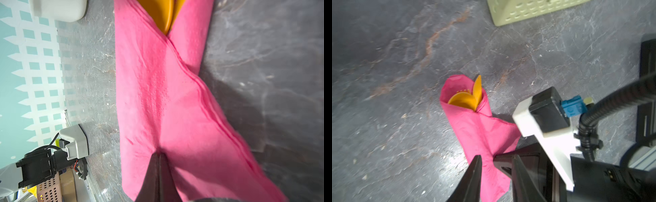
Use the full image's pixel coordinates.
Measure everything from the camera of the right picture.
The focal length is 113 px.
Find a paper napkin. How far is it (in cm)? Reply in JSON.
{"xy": [477, 133], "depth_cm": 16.4}
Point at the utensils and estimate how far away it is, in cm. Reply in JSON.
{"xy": [467, 101], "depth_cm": 16.6}
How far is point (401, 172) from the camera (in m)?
0.160
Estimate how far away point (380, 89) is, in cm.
14.4
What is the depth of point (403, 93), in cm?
15.1
